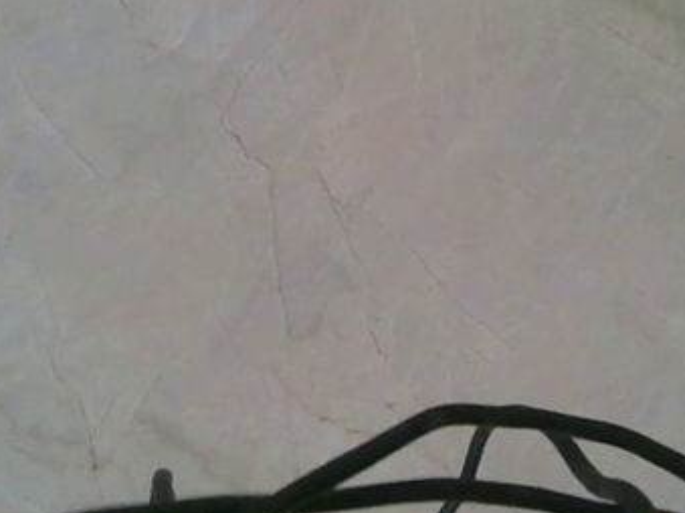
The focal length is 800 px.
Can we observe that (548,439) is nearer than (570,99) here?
Yes

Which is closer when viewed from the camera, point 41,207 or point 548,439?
point 548,439

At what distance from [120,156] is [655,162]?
0.600 feet

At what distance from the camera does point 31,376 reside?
0.254 m

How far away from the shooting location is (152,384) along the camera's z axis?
235 mm

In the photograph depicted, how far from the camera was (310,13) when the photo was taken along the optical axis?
0.286m

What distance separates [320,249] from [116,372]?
0.071 metres

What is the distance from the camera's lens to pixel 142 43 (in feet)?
1.037

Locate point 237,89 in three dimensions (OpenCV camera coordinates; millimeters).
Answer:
(-36, -59, 282)

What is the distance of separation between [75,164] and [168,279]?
7.4 cm

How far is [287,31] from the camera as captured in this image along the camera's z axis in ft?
0.939

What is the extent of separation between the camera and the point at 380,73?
25.9 centimetres

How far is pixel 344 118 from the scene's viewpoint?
0.838 feet

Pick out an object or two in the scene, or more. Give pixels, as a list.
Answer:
- black cable [504,413]

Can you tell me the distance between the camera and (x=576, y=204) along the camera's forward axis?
0.208 m

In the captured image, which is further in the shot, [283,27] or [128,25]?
[128,25]

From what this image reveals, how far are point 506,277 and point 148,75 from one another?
16.9 centimetres

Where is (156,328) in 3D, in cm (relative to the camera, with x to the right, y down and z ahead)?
(-5.6, 2.2, 24.4)
